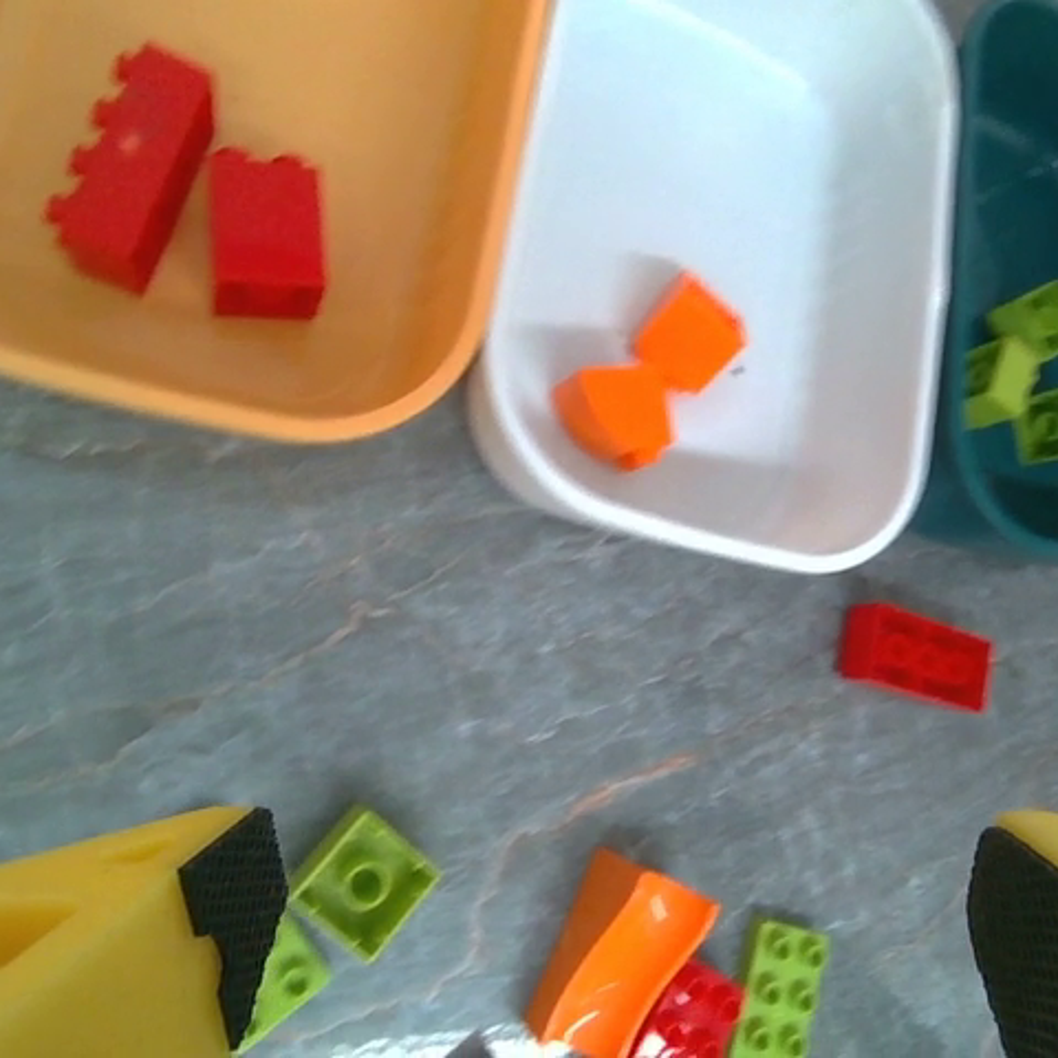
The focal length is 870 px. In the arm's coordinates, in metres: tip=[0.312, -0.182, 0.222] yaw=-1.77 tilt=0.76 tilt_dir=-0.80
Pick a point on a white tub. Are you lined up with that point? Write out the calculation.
White tub: pixel (803, 133)
Where the gripper would land if it went straight down: (327, 730)
Gap right in the image ~ 0.191 m
Gap up in the image ~ 0.251 m
Image right, in the arm's axes = (cos(yaw), sin(yaw)) = (cos(-1.77), sin(-1.77)) = (-0.198, -0.980)
Image up, in the arm's axes = (-sin(yaw), cos(yaw)) = (0.980, -0.198)
Move = gap right * image right + gap up * image up = 0.191 * (-0.198, -0.980) + 0.251 * (0.980, -0.198) = (0.208, -0.237) m
Target = tip + move = (0.312, -0.182) + (0.208, -0.237) = (0.520, -0.419) m
Distance to move = sqrt(0.208**2 + (-0.237)**2) = 0.315 m
Lined up (within 0.02 m)? 0.315 >= 0.02, so no
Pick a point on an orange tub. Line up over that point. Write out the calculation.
Orange tub: pixel (362, 89)
Where the gripper would land if it went straight down: (327, 730)
Gap right in the image ~ 0.002 m
Gap up in the image ~ 0.220 m
Image right, in the arm's axes = (cos(yaw), sin(yaw)) = (cos(-1.77), sin(-1.77)) = (-0.198, -0.980)
Image up, in the arm's axes = (-sin(yaw), cos(yaw)) = (0.980, -0.198)
Move = gap right * image right + gap up * image up = 0.002 * (-0.198, -0.980) + 0.220 * (0.980, -0.198) = (0.215, -0.046) m
Target = tip + move = (0.312, -0.182) + (0.215, -0.046) = (0.527, -0.228) m
Distance to move = sqrt(0.215**2 + (-0.046)**2) = 0.220 m
Lined up already (within 0.02 m)? 0.220 >= 0.02, so no
